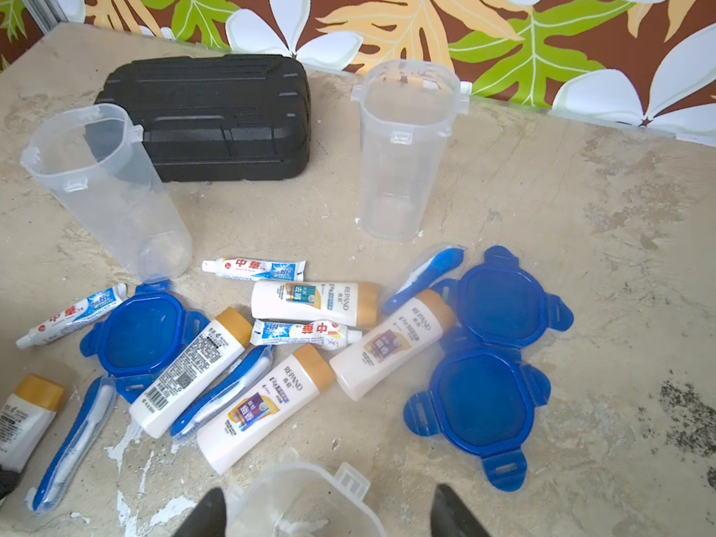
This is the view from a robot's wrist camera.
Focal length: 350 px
**What is the separation between the fingertips and the white bottle @ (422, 320)? Reply in plain English.**
I estimate 0.237 m.

